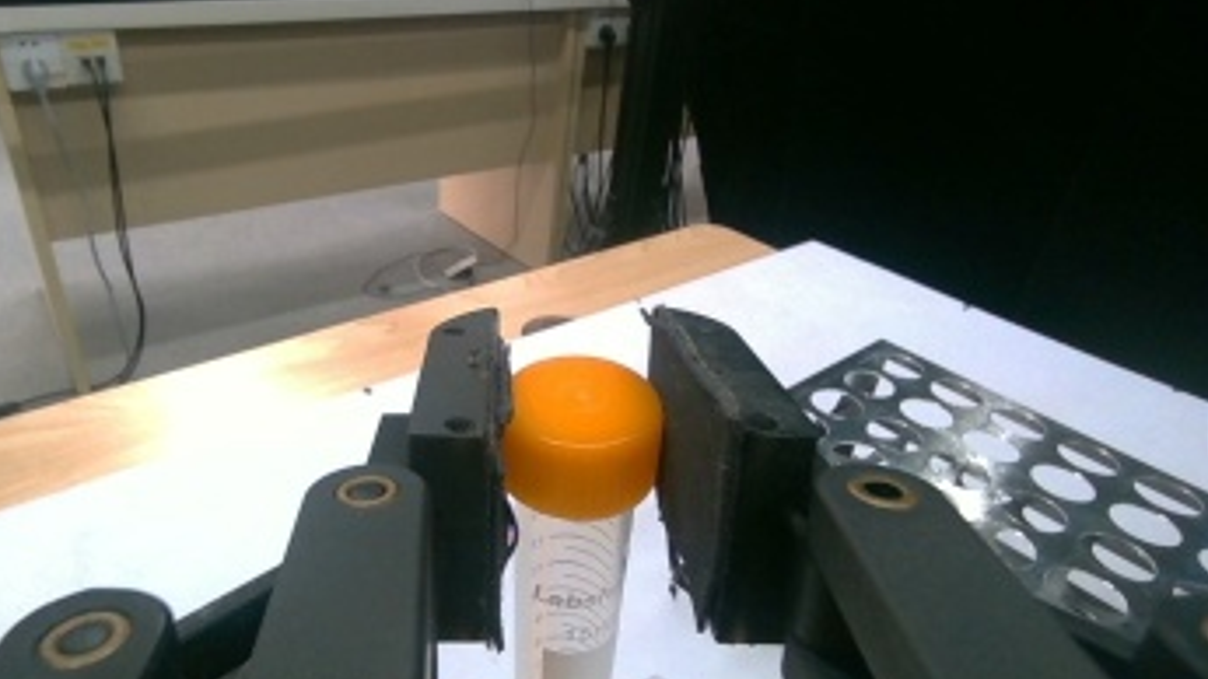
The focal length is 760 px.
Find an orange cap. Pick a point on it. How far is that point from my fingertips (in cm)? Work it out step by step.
Where the fingertips would meet: at (564, 377), depth ≈ 11.2 cm
Orange cap: at (582, 442), depth ≈ 9.2 cm
Forward = object depth − fingertip depth = 9.2 − 11.2 = -2.0 cm
Right of the fingertips ≈ 0.0 cm
Down from the fingertips ≈ 0.8 cm
Distance = √(forward² + right² + down²) = √((-2.0)² + 0.0² + 0.8²) = 2.2 cm
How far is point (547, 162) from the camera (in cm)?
179.7
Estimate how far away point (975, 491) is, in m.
0.24
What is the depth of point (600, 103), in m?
1.78
